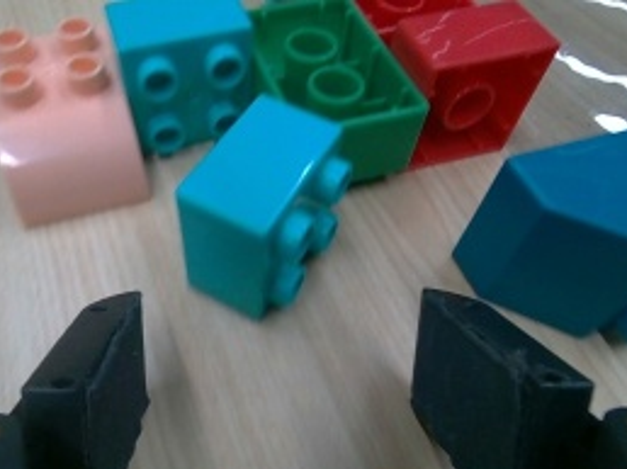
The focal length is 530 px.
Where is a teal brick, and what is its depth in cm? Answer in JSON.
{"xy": [266, 219], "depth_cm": 9.1}
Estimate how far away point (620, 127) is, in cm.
14.6
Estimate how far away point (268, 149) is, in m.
0.099
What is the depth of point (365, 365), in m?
0.111
